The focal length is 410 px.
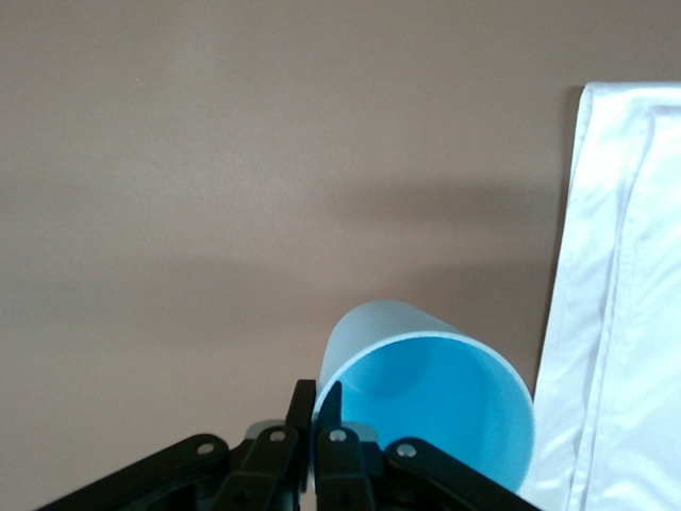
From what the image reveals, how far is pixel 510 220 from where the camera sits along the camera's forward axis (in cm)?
32.2

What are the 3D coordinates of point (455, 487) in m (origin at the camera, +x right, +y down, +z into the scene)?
(0.026, 0.052, 0.095)

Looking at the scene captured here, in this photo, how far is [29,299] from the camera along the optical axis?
1.160 feet

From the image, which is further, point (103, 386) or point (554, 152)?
point (103, 386)

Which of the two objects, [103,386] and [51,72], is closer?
[51,72]

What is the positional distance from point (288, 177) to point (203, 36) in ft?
0.41

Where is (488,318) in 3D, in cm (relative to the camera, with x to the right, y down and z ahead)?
(11.8, 4.8, 33.5)

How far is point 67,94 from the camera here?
0.32 meters

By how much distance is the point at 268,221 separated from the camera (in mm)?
332

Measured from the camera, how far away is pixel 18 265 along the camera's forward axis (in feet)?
1.15

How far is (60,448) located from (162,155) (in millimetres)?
285

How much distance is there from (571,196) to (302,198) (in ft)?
0.68

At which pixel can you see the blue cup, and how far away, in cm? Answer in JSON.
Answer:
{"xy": [425, 409], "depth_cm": 20.1}

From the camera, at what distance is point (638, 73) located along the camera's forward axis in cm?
29.9

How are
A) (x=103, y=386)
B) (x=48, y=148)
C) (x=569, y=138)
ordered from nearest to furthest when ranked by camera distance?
(x=569, y=138) < (x=48, y=148) < (x=103, y=386)

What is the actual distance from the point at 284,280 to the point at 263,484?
254mm

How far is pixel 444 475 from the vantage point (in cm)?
9.9

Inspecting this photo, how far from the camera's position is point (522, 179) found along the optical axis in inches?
12.45
